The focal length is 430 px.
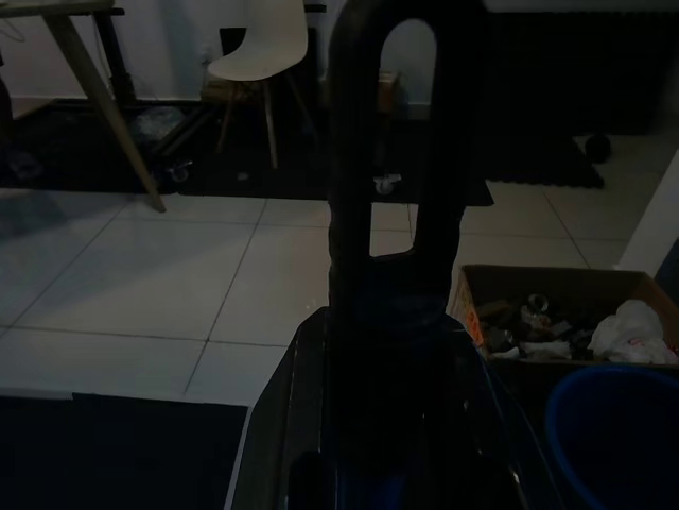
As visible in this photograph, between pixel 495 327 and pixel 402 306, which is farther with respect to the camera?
pixel 495 327

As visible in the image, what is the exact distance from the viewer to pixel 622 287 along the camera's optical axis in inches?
40.03

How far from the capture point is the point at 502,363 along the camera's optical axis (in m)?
0.827

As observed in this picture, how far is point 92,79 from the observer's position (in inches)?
50.83

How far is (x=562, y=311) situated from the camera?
3.450ft

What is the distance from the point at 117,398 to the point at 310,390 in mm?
1027

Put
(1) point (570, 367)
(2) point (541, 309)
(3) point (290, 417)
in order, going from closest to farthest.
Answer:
(3) point (290, 417) < (1) point (570, 367) < (2) point (541, 309)

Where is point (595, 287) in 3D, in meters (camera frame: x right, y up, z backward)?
(0.612, -0.073, -1.027)

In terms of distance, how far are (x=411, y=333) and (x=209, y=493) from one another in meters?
0.837

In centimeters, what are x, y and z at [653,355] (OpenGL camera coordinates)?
(65.1, -20.6, -89.0)

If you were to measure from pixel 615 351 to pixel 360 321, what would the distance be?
3.490 ft

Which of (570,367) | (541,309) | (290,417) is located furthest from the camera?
(541,309)

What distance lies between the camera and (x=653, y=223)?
99.3 cm

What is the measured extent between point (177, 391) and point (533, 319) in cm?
82.0

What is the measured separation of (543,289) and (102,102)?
1395 millimetres

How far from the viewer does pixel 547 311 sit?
104.4 centimetres

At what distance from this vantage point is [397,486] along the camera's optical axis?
0.295 feet

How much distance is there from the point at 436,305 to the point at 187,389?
986 mm

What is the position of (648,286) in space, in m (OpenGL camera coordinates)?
(0.696, -0.066, -0.964)

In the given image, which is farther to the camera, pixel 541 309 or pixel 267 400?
pixel 541 309

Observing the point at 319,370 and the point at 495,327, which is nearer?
the point at 319,370

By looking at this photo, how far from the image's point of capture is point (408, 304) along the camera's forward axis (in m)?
0.076

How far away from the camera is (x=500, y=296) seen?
3.512ft
